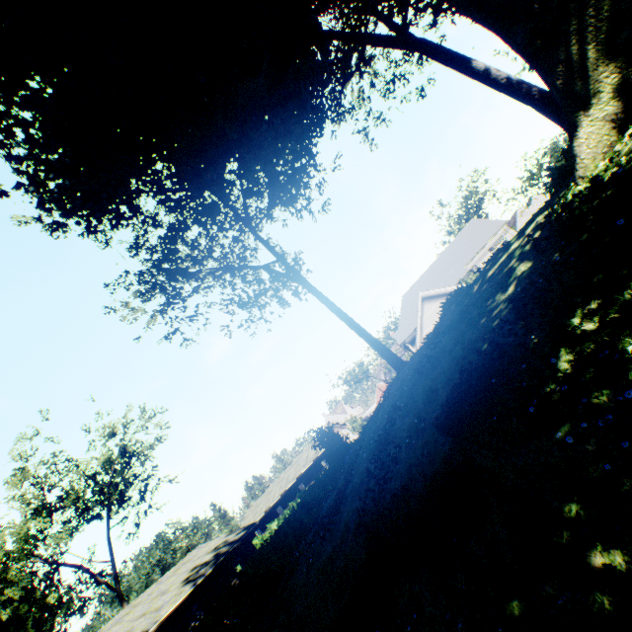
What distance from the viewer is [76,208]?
11.2 metres

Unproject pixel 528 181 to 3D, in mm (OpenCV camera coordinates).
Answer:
(43858, -27780, 65125)

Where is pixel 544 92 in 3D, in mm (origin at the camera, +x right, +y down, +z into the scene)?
(8206, -8029, 11344)

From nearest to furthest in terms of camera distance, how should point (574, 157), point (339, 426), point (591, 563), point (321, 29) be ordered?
point (591, 563) < point (574, 157) < point (321, 29) < point (339, 426)

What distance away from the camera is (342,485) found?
11773 mm

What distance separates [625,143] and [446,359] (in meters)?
5.41

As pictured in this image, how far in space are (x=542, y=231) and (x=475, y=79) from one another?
9595mm

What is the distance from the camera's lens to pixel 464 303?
9289mm

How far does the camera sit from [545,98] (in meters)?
11.3

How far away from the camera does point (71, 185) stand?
1276 centimetres

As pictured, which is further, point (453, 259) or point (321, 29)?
point (453, 259)

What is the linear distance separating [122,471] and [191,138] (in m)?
34.6

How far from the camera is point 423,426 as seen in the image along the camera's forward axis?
282 inches

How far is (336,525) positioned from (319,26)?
21446 mm

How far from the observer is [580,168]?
21.3 feet

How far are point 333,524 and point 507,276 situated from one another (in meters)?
8.45

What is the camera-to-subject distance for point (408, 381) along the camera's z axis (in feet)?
34.1

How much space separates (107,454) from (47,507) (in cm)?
551

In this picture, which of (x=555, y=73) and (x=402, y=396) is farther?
(x=402, y=396)

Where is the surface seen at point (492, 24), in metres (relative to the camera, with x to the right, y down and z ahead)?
(4.13, -6.84, 7.41)

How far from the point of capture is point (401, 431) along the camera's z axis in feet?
27.1

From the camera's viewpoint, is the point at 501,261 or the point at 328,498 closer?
the point at 501,261

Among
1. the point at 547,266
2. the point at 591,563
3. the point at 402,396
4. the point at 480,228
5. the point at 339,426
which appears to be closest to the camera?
the point at 591,563
